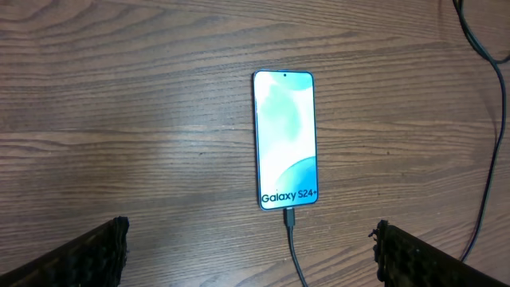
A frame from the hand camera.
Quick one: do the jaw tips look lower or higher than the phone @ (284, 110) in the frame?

Lower.

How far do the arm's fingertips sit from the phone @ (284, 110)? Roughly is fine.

0.22 m.

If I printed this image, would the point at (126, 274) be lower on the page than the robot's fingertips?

Yes.

